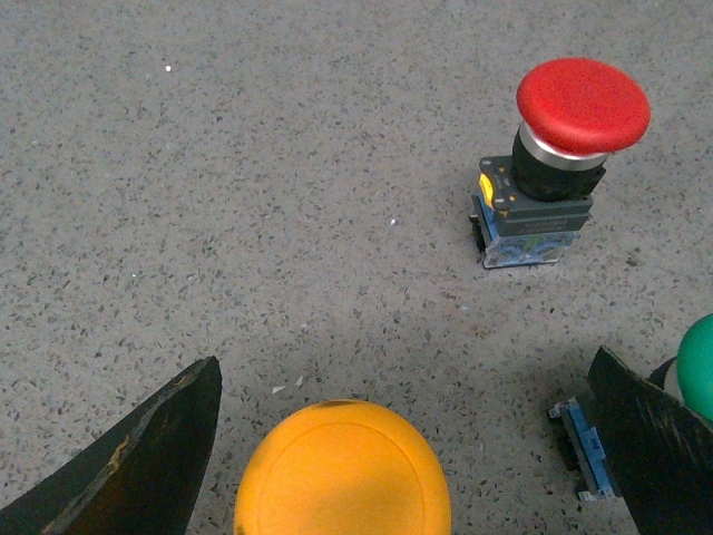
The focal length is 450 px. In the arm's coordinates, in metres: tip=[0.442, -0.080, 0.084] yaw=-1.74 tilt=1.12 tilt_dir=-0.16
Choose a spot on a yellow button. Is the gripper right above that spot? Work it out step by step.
Yellow button: at (345, 468)
Where the gripper would land: (380, 436)
Gap right in the image: about -0.011 m
Gap up in the image: about -0.025 m
Image right, in the arm's axes = (cos(yaw), sin(yaw)) = (cos(-1.74), sin(-1.74)) = (-0.168, -0.986)
Image up, in the arm's axes = (-sin(yaw), cos(yaw)) = (0.986, -0.168)
Move = gap right * image right + gap up * image up = -0.011 * (-0.168, -0.986) + (-0.025) * (0.986, -0.168) = (-0.023, 0.015) m
New position = tip + move = (0.442, -0.080) + (-0.023, 0.015) = (0.419, -0.065) m
Length of the move = sqrt((-0.023)^2 + 0.015^2) = 0.027 m
Lined up (within 0.02 m)? 0.027 >= 0.02, so no
